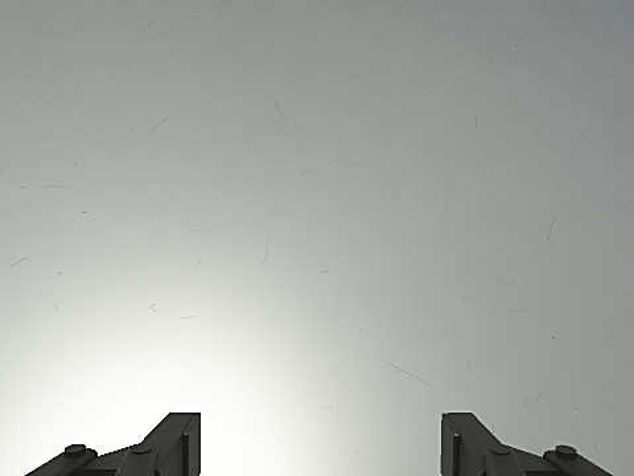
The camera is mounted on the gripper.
### With the spot at <498, 332> as zero, what's the depth of the spot at <538, 172>?
a: 0.057 m
b: 0.081 m
c: 0.041 m
d: 0.029 m
b

### Depth to the spot at <632, 273>, please.
a: 0.269 m
b: 0.502 m
a

### How much further away from here is the spot at <373, 42> than the spot at <33, 306>?
a: 0.173 m
b: 0.048 m
c: 0.025 m
d: 0.091 m
a

### Can you tell how far the spot at <630, 72> is from the camera?
a: 0.422 m
b: 0.624 m
c: 1.365 m
d: 0.923 m
a

### What's the depth of the spot at <222, 62> in this frame?
a: 0.070 m
b: 0.115 m
c: 0.190 m
d: 0.313 m
d

### Distance between the spot at <33, 306> and the spot at <632, 273> please
a: 0.168 m
b: 0.413 m
c: 0.263 m
c

